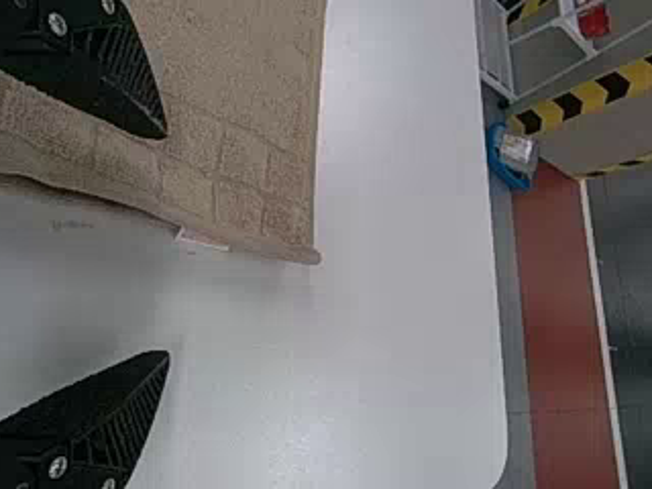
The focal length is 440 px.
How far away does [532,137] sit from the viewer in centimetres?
219.4

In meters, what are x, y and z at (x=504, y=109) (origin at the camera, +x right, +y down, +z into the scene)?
(0.914, -0.695, 2.225)

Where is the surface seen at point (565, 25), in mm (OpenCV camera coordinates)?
(941, -861, 1689)

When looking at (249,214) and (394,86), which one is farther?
(394,86)

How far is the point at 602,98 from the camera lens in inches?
73.54

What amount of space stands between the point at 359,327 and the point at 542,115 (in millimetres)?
2161

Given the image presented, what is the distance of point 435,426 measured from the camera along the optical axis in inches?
11.90

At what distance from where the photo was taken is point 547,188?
240.2cm

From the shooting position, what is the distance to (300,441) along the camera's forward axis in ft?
0.775

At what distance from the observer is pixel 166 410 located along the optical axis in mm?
197

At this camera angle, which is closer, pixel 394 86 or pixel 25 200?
pixel 25 200

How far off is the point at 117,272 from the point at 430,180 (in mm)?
249

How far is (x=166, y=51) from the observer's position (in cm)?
23.0

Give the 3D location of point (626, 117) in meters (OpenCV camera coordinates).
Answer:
(1.394, -0.591, 1.985)

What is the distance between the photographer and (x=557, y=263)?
2300mm

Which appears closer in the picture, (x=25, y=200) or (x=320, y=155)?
(x=25, y=200)

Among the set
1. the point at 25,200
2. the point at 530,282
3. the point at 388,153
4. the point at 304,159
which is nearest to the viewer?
the point at 25,200

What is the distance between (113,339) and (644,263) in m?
3.949

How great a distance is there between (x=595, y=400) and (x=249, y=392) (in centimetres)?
261.2

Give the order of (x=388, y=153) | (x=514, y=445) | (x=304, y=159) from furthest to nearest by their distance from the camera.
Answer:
1. (x=514, y=445)
2. (x=388, y=153)
3. (x=304, y=159)

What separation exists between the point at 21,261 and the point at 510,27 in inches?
104.42

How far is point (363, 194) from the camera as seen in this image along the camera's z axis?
12.17 inches

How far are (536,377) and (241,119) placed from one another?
6.774 ft
